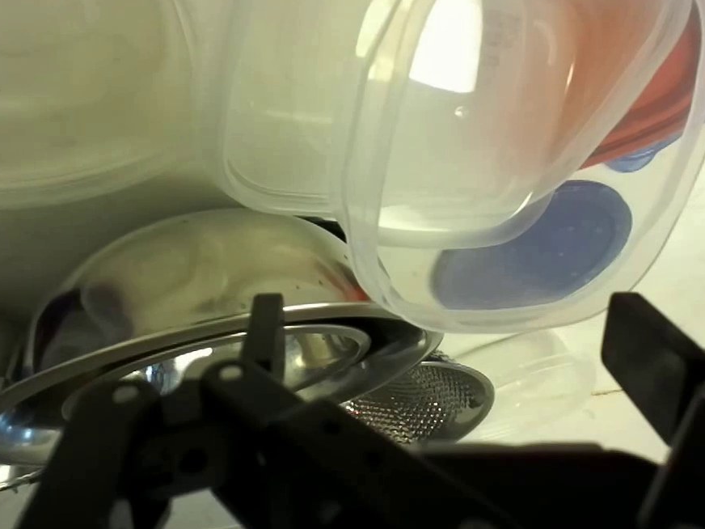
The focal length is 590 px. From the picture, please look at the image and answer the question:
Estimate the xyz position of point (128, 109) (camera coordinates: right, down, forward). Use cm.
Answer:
(-12.9, -8.9, 33.6)

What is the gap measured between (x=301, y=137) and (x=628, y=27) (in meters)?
0.18

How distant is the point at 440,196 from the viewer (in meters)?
0.32

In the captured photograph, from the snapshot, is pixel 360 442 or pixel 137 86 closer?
pixel 360 442

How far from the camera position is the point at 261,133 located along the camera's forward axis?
1.201 ft

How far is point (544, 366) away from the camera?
27.79 inches

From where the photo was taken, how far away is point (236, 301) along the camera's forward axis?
12.13 inches

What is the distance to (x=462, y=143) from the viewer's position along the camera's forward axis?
317 millimetres

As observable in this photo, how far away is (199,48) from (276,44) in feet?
0.14

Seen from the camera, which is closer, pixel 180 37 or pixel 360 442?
pixel 360 442

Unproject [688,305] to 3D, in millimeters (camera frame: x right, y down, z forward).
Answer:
(415, 51, 747)

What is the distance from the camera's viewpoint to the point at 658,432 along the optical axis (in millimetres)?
137

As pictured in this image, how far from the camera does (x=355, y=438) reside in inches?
3.55

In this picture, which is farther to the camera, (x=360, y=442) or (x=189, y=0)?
(x=189, y=0)

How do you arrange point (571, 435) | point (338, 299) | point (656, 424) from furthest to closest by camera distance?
point (571, 435) → point (338, 299) → point (656, 424)

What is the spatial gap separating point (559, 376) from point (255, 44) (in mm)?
567

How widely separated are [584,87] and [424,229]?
0.360 feet

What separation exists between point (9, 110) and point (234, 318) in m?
0.19

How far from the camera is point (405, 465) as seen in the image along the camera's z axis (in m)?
0.09

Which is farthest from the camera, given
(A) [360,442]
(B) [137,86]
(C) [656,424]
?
(B) [137,86]

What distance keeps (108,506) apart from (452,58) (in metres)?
0.27

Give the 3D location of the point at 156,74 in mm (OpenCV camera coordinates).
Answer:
(-110, -106, 327)

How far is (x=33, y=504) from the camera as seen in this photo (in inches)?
3.22
